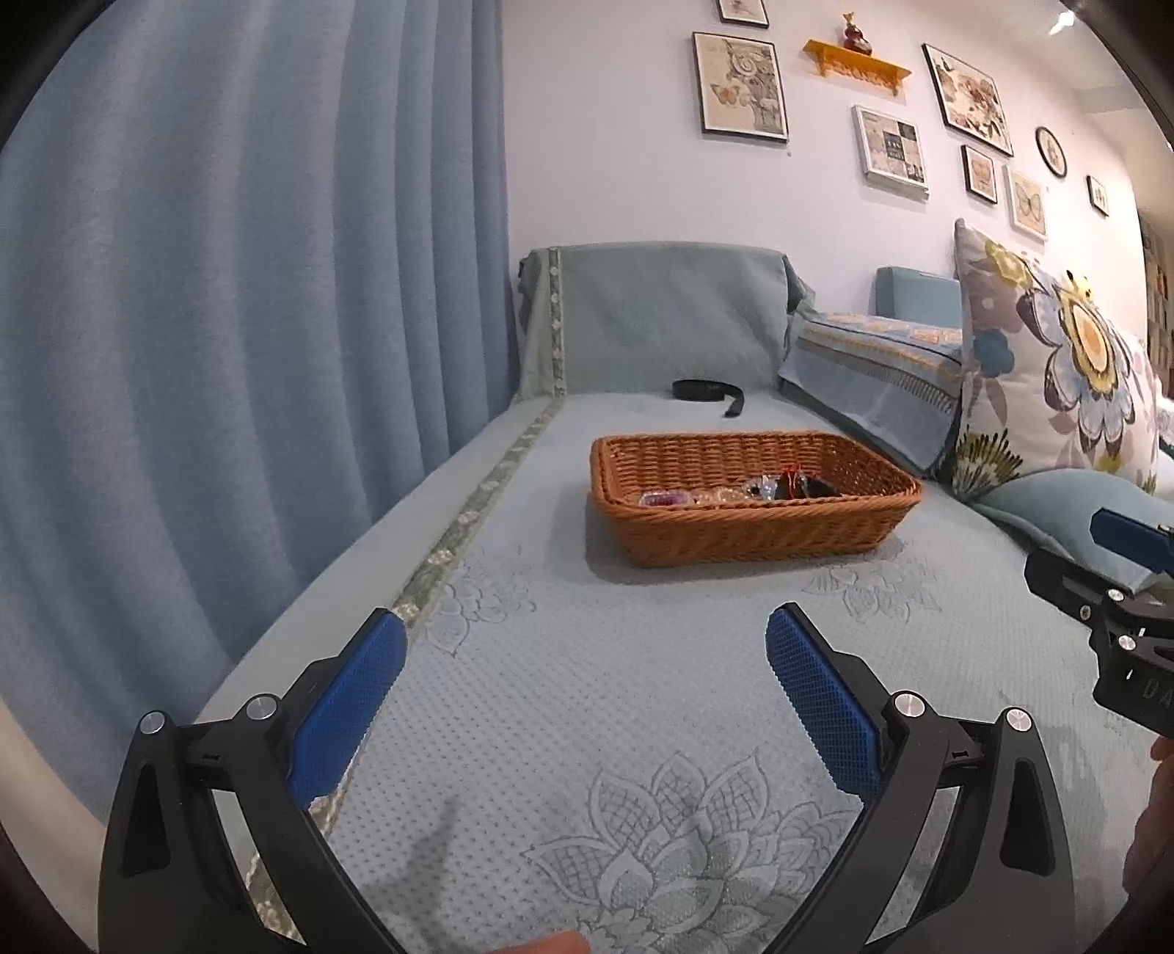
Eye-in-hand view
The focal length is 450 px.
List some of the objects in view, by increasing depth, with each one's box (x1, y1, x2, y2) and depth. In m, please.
1. brown wicker basket: [591, 432, 923, 567]; 0.370 m
2. black strap: [672, 379, 745, 418]; 1.104 m
3. light blue pillow: [875, 266, 963, 329]; 1.127 m

